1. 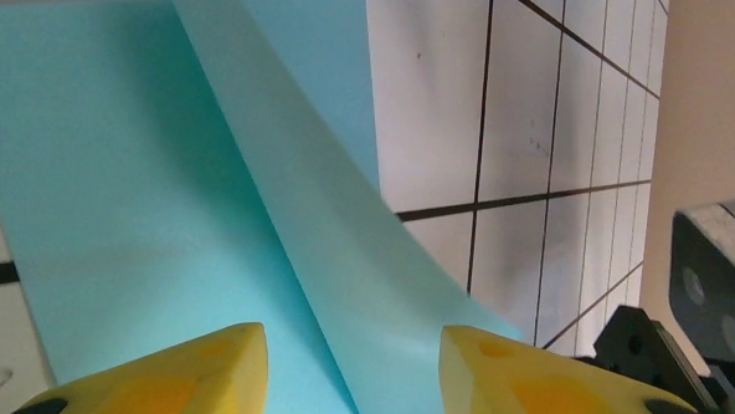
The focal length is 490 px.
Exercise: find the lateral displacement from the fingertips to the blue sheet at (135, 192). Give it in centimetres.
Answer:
Approximately 4.3 centimeters left.
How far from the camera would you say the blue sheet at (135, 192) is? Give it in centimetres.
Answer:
Estimated at 9.8 centimeters.
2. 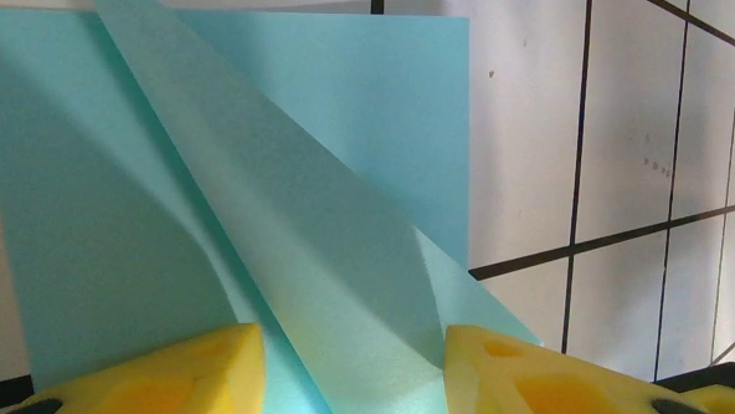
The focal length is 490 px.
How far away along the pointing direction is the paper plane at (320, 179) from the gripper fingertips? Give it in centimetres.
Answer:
Estimated 0.7 centimeters.
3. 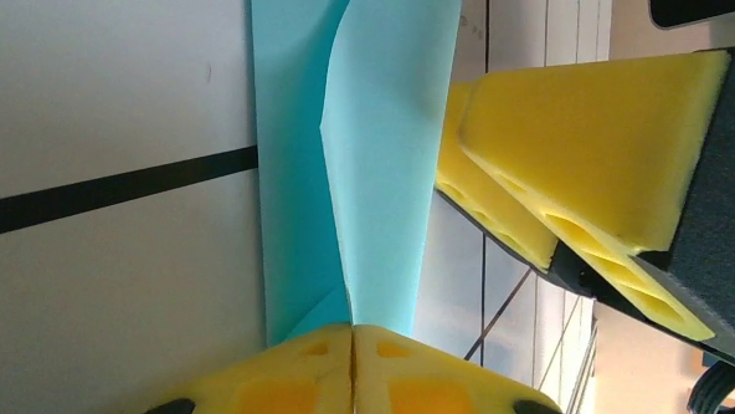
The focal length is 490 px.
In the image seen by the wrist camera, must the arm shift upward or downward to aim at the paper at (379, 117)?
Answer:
In the picture, up.
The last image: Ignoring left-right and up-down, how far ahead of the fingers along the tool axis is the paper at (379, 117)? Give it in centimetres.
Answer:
About 2.5 centimeters along the axis.
